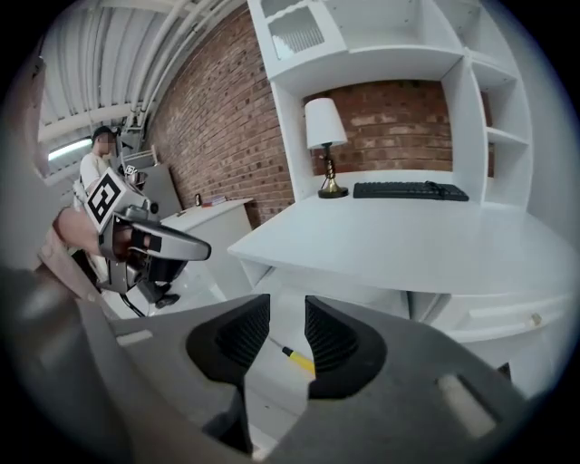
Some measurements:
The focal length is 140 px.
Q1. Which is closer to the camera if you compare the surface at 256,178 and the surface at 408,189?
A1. The surface at 408,189

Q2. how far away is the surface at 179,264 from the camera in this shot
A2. 162 mm

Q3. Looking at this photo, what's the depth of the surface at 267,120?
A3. 729 mm

